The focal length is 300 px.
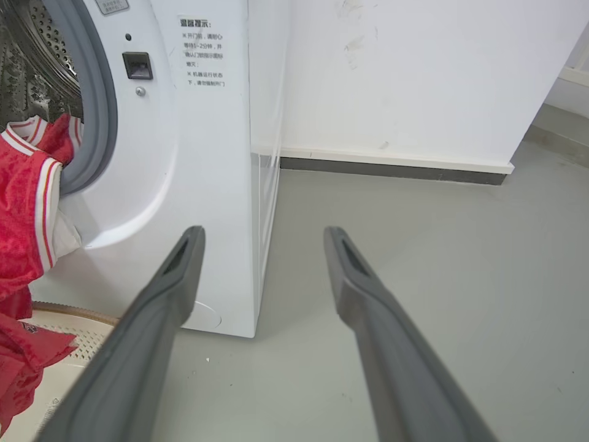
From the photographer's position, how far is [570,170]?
41.66 inches

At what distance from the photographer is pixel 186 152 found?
0.902 feet

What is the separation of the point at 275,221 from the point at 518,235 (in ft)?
2.014

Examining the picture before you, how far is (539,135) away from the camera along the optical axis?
1170 mm

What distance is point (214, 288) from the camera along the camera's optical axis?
433mm

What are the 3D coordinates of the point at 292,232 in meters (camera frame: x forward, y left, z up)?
(0.771, 0.008, -0.029)

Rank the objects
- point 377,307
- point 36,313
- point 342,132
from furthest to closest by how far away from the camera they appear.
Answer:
1. point 342,132
2. point 36,313
3. point 377,307

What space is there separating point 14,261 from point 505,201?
111.3cm

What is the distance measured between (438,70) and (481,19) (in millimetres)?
124

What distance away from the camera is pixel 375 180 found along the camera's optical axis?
95.6 cm

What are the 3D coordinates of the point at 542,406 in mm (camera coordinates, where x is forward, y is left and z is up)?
(526, -409, -306)

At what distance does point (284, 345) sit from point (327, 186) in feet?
1.644

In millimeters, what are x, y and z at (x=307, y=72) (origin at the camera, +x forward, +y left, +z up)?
(773, -32, 380)

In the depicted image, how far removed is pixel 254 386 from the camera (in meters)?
0.508

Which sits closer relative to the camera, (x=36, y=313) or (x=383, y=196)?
(x=36, y=313)

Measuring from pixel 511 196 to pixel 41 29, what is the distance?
4.148ft

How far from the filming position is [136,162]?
310 mm

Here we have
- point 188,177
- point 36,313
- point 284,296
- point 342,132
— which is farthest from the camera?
point 342,132

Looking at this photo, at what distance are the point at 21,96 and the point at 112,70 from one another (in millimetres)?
495

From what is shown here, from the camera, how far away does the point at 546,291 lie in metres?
0.697

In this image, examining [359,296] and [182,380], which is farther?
[182,380]

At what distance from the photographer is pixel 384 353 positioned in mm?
73

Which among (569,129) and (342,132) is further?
(569,129)
